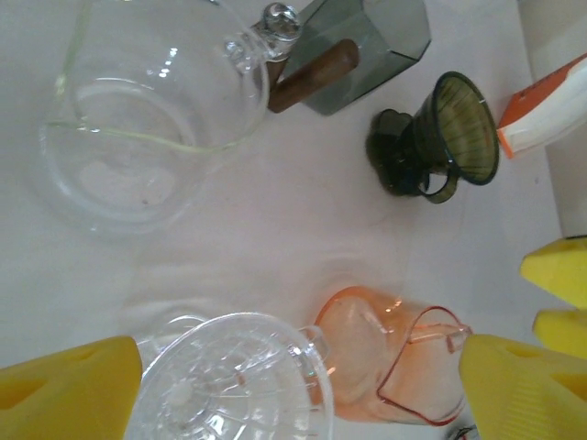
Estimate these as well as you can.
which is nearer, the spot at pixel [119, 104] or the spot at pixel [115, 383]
the spot at pixel [115, 383]
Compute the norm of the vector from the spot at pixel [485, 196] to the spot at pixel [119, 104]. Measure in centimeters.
approximately 45.2 cm
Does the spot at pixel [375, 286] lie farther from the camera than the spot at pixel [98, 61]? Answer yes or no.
yes
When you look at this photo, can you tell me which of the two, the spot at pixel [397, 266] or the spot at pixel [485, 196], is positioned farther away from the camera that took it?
the spot at pixel [485, 196]
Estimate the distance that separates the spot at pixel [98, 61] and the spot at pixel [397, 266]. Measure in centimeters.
approximately 29.9 cm
